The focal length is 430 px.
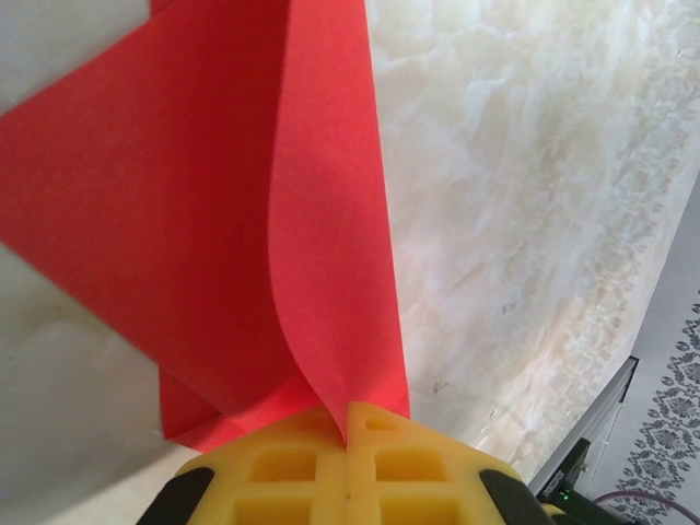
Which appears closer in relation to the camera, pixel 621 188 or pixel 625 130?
pixel 625 130

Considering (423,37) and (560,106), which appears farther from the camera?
(560,106)

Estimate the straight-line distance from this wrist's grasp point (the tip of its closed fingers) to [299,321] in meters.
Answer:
0.025

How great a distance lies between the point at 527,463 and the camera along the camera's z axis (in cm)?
33.8

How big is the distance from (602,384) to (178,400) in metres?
0.511

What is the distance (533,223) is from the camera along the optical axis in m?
0.185

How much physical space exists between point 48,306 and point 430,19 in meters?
0.099

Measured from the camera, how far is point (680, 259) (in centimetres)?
56.7

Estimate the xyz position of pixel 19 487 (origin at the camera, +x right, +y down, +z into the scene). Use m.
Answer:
(-0.053, 0.036, 0.070)

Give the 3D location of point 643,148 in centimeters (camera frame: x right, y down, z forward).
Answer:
(19.3, -7.6, 27.3)

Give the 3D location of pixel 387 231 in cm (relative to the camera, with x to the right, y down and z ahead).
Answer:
(1.2, -0.9, 11.4)

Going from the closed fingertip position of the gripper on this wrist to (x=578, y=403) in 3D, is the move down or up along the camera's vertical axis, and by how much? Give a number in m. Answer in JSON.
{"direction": "down", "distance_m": 0.096}

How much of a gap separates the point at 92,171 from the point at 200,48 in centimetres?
2.5

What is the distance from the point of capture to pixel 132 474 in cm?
8.5

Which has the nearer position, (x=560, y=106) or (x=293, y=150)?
(x=293, y=150)

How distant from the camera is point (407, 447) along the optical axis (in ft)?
0.231

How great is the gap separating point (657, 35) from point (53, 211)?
282 millimetres

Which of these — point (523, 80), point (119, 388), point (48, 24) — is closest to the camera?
point (48, 24)

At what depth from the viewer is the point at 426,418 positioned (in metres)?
0.174

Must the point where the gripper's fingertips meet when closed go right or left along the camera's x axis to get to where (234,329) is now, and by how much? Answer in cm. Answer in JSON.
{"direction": "left", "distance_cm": 2.3}

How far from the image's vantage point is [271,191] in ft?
0.281

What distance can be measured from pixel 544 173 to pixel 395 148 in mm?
98

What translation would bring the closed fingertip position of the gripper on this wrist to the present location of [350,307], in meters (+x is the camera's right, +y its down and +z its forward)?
(0.001, -0.023, 0.020)

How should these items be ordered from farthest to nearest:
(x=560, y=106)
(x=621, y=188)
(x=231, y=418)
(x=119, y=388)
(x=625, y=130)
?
(x=621, y=188)
(x=625, y=130)
(x=560, y=106)
(x=231, y=418)
(x=119, y=388)

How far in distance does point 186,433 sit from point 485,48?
124 millimetres

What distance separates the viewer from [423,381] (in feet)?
0.529

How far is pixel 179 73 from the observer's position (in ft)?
0.218
